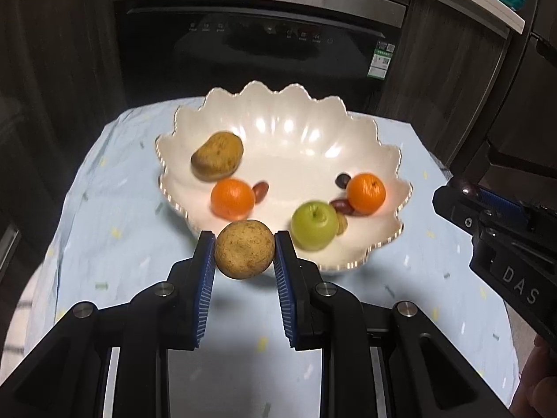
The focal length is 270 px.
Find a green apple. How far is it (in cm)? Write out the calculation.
Location: (314, 221)
Endpoints: (309, 250), (319, 201)
Size in pixels = √((319 - 309)² + (250 - 201)²) = 50 px
Actual size ≈ 4.9 cm
Depth = focal length × actual size / size in pixels = 270 × 4.9 / 50 = 26.5 cm
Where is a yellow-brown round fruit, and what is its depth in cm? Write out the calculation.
Location: (246, 243)
Endpoints: (214, 249), (274, 249)
Size in pixels = 274 - 214 = 60 px
Actual size ≈ 2.5 cm
Depth = focal length × actual size / size in pixels = 270 × 2.5 / 60 = 11.2 cm
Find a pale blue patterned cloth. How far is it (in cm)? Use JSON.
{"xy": [246, 388], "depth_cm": 17.1}
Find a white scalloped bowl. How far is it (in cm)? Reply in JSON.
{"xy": [299, 141], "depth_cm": 38.1}
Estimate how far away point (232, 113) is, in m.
0.368
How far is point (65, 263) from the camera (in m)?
0.228
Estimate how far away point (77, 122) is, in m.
0.470
